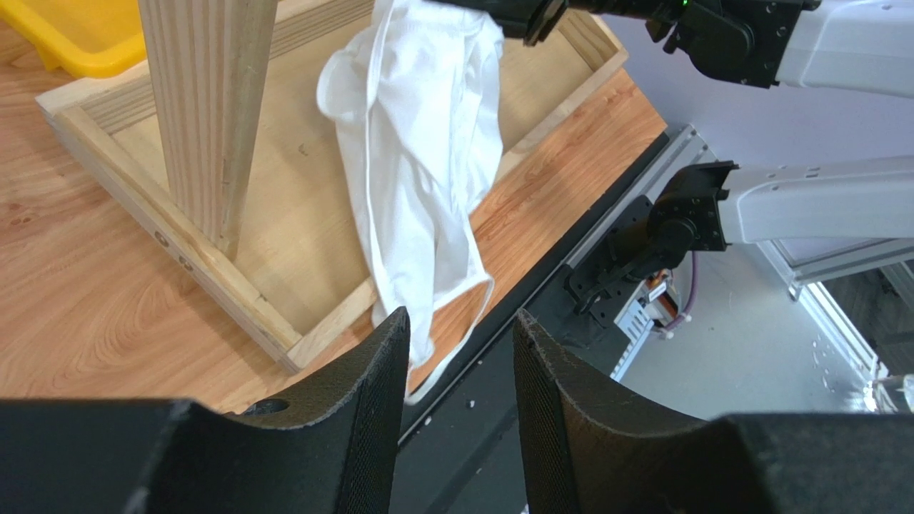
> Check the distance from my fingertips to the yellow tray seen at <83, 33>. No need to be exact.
About 0.41 m
